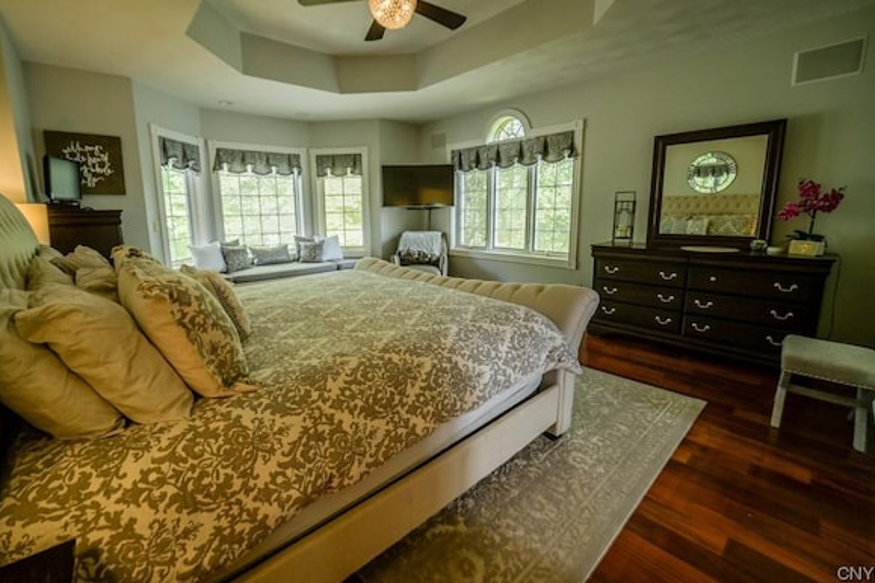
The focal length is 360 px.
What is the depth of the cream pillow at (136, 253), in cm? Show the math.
Opposite edges: (113, 267), (161, 262)
Real span ≈ 20.9 cm
Apparent span = √((161 - 113)² + (267 - 262)²) = 48 px
Distance from the camera = focal length · real span / apparent span = 360 · 20.9 / 48 = 156.7 cm
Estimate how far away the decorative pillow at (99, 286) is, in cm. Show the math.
Opposite edges: (74, 277), (118, 292)
Real span ≈ 17.2 cm
Apparent span = √((118 - 74)² + (292 - 277)²) = 46 px
Distance from the camera = focal length · real span / apparent span = 360 · 17.2 / 46 = 134.6 cm
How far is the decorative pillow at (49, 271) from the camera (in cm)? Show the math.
Opposite edges: (26, 279), (72, 279)
Real span ≈ 18.0 cm
Apparent span = 72 - 26 = 46 px
Distance from the camera = focal length · real span / apparent span = 360 · 18.0 / 46 = 140.9 cm
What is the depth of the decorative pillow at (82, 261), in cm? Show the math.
Opposite edges: (52, 262), (104, 257)
Real span ≈ 25.5 cm
Apparent span = √((104 - 52)² + (262 - 257)²) = 52 px
Distance from the camera = focal length · real span / apparent span = 360 · 25.5 / 52 = 176.5 cm
